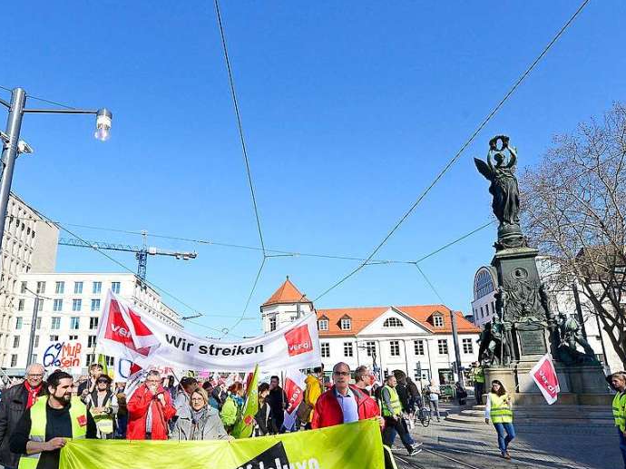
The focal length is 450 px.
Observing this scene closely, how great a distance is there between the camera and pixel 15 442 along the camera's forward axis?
3.61 meters

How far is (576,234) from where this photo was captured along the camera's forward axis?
28.5 metres

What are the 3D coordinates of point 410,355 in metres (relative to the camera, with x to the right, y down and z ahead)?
(13.48, 17.38, 64.06)

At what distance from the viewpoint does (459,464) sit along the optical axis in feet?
31.4

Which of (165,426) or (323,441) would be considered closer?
(323,441)

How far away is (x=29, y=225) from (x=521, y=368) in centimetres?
7588

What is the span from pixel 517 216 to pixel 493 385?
14.9m

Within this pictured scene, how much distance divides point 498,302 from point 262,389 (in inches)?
515

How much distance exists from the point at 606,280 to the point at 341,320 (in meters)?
42.8

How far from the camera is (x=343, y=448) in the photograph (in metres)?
4.66

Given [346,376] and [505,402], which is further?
[505,402]

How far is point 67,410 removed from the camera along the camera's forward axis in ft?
13.2

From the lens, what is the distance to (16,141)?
8.13 m

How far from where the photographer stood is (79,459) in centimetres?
380

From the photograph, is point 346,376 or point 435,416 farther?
point 435,416

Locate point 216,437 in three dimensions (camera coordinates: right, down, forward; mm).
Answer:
(-1250, 2632, 5416)

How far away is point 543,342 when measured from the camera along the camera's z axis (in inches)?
773

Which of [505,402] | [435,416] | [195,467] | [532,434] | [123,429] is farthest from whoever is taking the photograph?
[435,416]

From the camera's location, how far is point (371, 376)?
24.2 feet

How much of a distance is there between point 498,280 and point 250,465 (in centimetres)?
1923

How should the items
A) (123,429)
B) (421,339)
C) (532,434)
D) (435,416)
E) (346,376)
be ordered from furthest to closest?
(421,339) → (435,416) → (532,434) → (123,429) → (346,376)

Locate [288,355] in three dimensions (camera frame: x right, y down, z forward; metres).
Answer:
(-0.53, 2.45, 8.76)

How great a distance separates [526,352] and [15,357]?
2836 inches
